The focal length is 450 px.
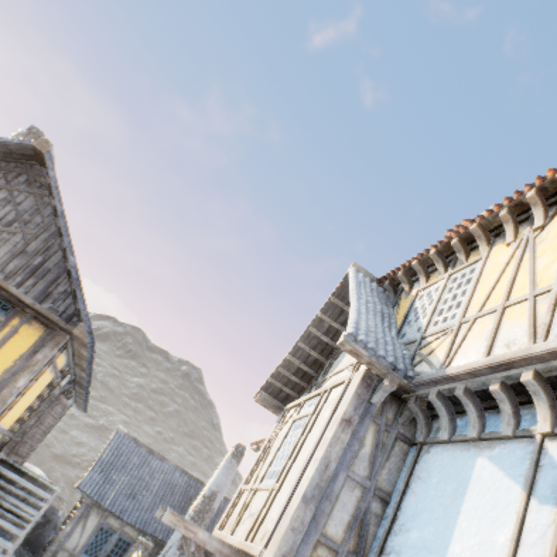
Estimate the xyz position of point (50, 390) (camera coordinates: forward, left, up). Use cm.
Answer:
(1263, 629, -319)

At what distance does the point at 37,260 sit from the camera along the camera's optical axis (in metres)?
10.3

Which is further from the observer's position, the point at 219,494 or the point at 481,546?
the point at 219,494

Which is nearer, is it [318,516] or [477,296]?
[318,516]

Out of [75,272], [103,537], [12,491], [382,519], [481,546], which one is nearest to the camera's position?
[481,546]

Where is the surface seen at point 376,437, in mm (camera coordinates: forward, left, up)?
(6320, -1445, -2341)

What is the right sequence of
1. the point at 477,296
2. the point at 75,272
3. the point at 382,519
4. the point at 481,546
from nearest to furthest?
the point at 481,546 → the point at 382,519 → the point at 477,296 → the point at 75,272

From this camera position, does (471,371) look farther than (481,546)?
Yes

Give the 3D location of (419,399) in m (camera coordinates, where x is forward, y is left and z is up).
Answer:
(6.36, -2.07, -1.79)

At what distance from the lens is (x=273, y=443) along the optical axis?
29.3 feet

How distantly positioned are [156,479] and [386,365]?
18090 millimetres

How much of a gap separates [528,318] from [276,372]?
6.36 metres

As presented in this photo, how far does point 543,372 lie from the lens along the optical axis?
462 cm

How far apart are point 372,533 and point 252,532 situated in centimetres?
191

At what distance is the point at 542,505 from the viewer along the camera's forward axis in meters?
4.00

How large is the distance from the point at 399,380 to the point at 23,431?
1202 cm

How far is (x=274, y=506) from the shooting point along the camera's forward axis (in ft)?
20.9

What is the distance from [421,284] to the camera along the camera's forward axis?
8.60m

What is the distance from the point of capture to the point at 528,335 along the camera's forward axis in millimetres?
4902

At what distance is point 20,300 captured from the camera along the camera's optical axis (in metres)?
9.92

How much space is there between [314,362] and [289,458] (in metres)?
3.34

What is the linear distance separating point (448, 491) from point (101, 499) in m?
17.5

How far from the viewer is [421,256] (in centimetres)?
855
